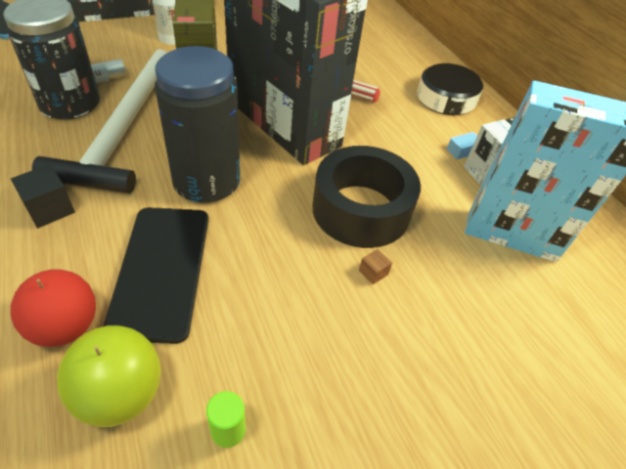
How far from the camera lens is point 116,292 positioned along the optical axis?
441mm

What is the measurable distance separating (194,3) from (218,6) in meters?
0.408

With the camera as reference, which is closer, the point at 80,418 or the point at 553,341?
the point at 80,418

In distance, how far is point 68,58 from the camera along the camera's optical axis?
553mm

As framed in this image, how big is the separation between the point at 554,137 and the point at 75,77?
0.529 meters

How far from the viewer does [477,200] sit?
521mm

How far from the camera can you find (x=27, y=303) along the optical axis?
370 millimetres

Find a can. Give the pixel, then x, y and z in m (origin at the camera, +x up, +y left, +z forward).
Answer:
[449, 89], at (0.196, -0.183, 0.662)

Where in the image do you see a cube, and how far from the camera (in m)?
(43, 195), 0.471 m

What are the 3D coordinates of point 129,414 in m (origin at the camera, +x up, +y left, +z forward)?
(-0.132, 0.134, 0.345)

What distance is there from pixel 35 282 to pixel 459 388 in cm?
36.6

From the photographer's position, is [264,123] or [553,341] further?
[264,123]

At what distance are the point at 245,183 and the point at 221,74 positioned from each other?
153mm

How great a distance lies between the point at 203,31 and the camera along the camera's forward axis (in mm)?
463

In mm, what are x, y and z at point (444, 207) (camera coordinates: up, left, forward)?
(31, -150, 564)

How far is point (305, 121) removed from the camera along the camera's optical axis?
1.781 ft

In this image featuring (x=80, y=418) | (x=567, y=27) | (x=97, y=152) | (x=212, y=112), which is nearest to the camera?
(x=80, y=418)

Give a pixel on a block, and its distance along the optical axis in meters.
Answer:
(462,145), 0.613 meters

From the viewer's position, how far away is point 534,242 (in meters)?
0.516

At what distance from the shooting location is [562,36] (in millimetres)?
610
